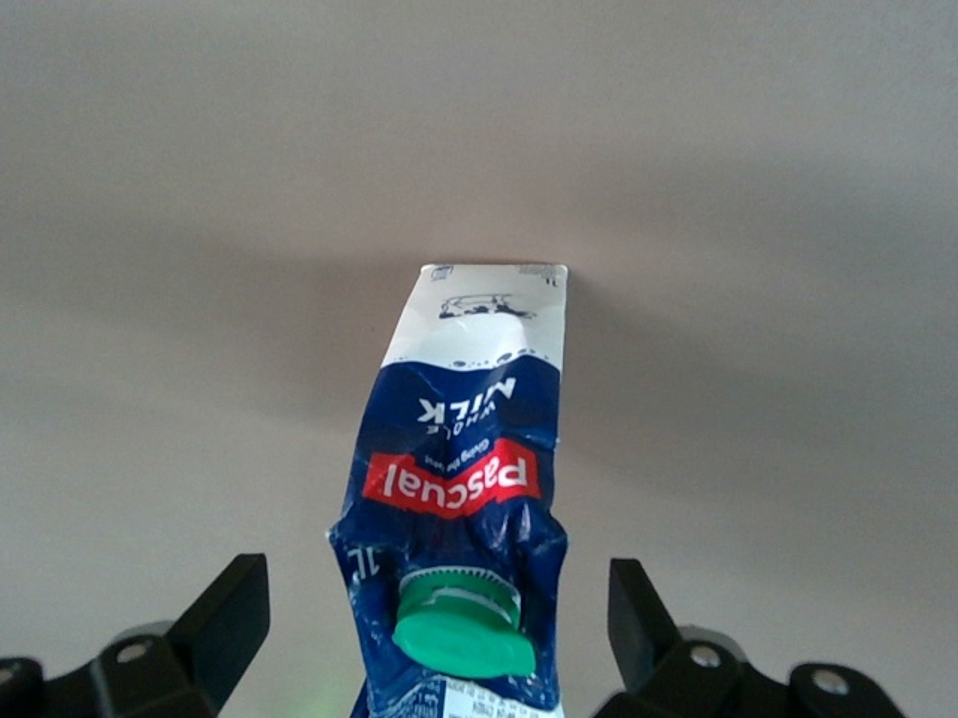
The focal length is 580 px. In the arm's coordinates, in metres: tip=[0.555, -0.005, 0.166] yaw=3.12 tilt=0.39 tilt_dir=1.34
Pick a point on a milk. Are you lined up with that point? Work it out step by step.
Milk: at (464, 448)
Where the gripper would land: (444, 572)
Error right in the picture ≈ 0.003 m
Error up in the picture ≈ 0.028 m
Picture right, in the arm's axes = (cos(yaw), sin(yaw)) = (cos(3.12), sin(3.12)) = (-1.000, 0.022)
Picture up, in the arm's axes = (-sin(yaw), cos(yaw)) = (-0.022, -1.000)
Move = error right × picture right + error up × picture up = 0.003 × (-1.000, 0.022) + 0.028 × (-0.022, -1.000) = (-0.004, -0.028) m
Target = tip + move = (0.555, -0.005) + (-0.004, -0.028) = (0.551, -0.033) m
Distance to move = √((-0.004)² + (-0.028)²) = 0.028 m
Lined up (within 0.02 m)? 0.028 ≥ 0.02, so no
